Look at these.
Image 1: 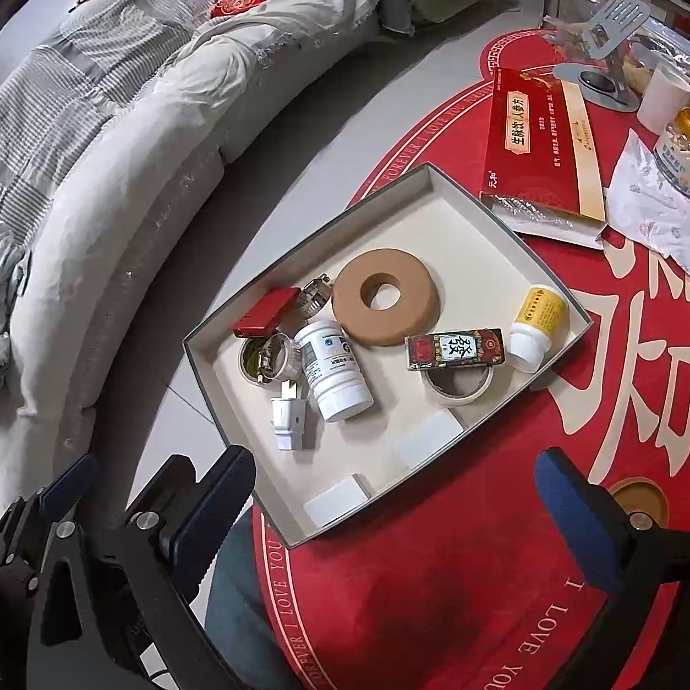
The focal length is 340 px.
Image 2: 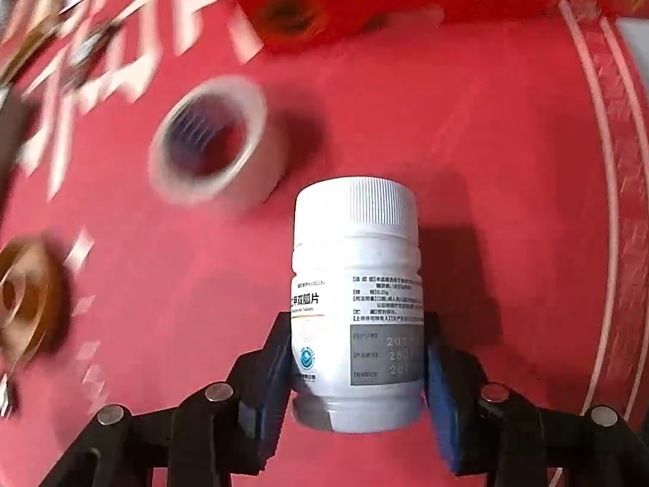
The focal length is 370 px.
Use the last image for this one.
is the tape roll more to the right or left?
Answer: left
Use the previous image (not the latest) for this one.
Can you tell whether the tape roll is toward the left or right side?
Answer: right
